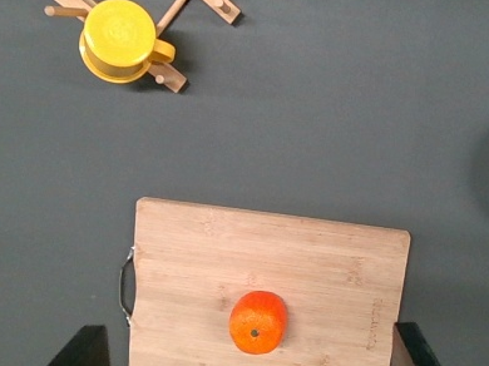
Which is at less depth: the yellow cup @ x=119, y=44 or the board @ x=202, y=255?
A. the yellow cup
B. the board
A. the yellow cup

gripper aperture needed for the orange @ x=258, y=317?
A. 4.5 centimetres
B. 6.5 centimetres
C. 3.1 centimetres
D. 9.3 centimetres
B. 6.5 centimetres

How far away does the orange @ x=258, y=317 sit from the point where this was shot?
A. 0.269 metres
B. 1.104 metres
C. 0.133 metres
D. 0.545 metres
D. 0.545 metres

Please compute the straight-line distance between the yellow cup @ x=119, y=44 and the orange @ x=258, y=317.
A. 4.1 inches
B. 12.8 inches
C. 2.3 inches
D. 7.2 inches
B. 12.8 inches

